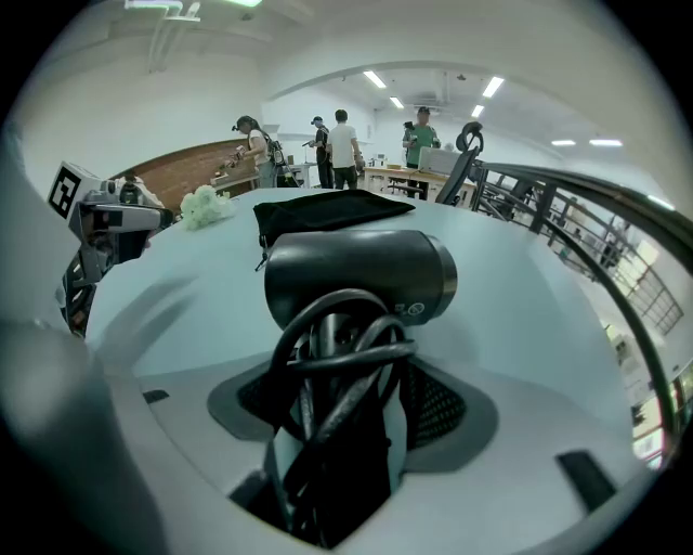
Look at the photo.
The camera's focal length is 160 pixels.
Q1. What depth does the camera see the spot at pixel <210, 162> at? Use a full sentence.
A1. The spot at pixel <210, 162> has a depth from the camera of 1.861m.

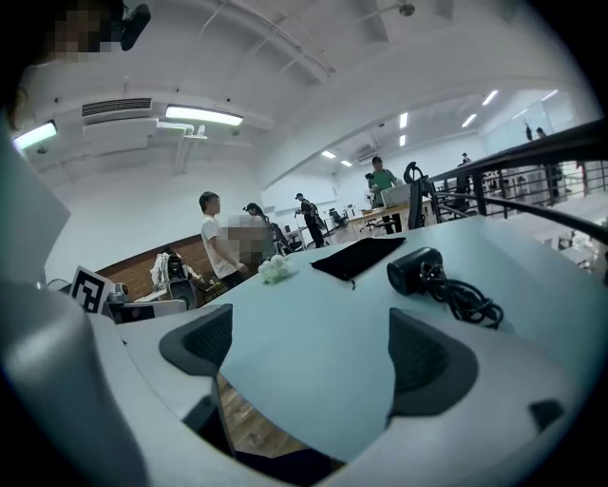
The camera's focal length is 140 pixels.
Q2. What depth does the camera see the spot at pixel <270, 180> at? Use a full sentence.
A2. The spot at pixel <270, 180> has a depth from the camera of 3.314m.

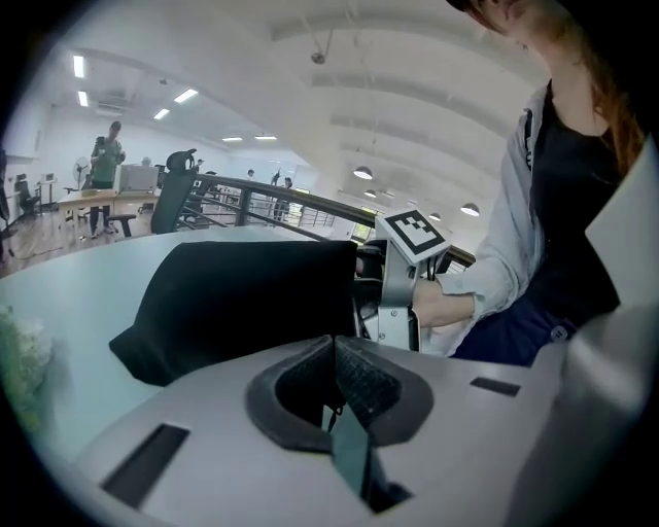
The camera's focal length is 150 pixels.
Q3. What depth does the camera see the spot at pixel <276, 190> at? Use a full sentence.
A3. The spot at pixel <276, 190> has a depth from the camera of 0.925m.

